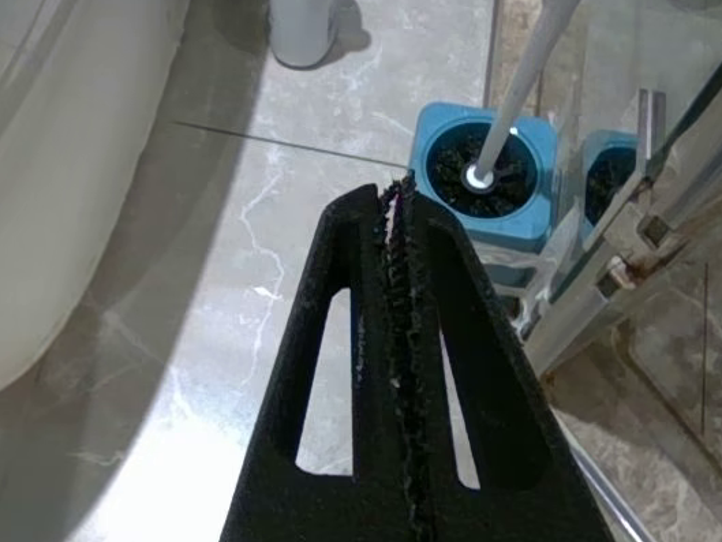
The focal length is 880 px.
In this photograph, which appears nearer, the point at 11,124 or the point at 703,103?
the point at 703,103

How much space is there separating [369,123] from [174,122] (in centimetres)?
17.5

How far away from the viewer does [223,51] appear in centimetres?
80.8

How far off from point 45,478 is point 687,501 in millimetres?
459

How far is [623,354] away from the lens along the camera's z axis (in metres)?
0.683

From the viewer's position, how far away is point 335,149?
0.782 metres

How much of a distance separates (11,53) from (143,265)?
34.1cm

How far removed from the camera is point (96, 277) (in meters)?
0.708

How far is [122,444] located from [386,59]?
424mm

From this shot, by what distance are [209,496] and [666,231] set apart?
39.3 centimetres

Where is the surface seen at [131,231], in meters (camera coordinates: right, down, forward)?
(-0.195, -0.033, 0.723)

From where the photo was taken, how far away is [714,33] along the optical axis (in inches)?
32.91

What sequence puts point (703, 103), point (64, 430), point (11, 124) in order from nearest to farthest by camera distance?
point (703, 103)
point (11, 124)
point (64, 430)

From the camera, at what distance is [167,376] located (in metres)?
0.684

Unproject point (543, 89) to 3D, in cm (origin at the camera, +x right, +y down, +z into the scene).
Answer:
(15.3, -15.6, 76.9)

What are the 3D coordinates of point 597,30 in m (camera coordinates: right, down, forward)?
(0.212, -0.220, 0.822)

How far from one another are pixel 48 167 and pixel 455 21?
1.448 feet

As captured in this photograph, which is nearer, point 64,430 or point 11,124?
point 11,124

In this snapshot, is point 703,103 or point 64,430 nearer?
point 703,103

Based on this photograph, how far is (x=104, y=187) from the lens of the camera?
2.334 ft

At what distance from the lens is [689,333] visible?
70.4 centimetres

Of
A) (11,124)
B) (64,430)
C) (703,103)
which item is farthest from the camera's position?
(64,430)

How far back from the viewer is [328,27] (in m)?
0.780
